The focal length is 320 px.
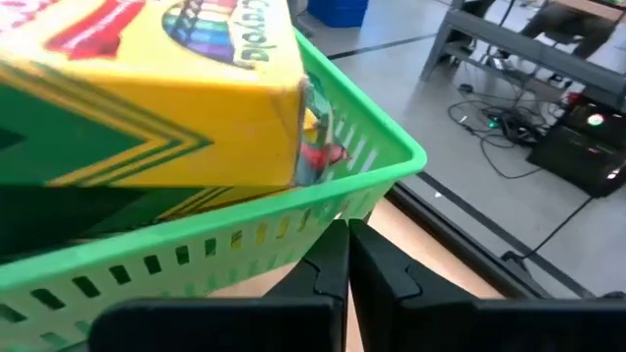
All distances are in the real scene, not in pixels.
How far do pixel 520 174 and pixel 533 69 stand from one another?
0.969 m

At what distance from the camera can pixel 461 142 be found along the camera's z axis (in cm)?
205.4

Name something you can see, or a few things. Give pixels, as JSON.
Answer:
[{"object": "yellow box", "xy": [146, 92]}]

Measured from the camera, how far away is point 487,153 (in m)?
2.002

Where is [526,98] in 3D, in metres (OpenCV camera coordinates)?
(1.634, -0.592, 2.416)

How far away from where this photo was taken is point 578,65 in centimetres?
186.0

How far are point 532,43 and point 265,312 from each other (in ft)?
8.499

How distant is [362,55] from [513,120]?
51.37 inches

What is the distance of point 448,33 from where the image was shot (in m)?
2.470

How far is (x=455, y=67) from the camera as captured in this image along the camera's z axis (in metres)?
2.945

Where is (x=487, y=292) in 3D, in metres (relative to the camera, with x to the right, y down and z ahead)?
(0.165, 0.110, 0.298)

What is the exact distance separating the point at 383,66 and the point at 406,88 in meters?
0.372

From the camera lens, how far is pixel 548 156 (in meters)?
1.956

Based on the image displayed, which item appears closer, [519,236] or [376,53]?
[519,236]

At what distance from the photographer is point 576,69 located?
1868 mm

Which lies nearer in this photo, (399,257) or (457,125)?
(399,257)

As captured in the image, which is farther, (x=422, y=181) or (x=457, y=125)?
(x=457, y=125)

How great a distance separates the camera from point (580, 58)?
1870 mm
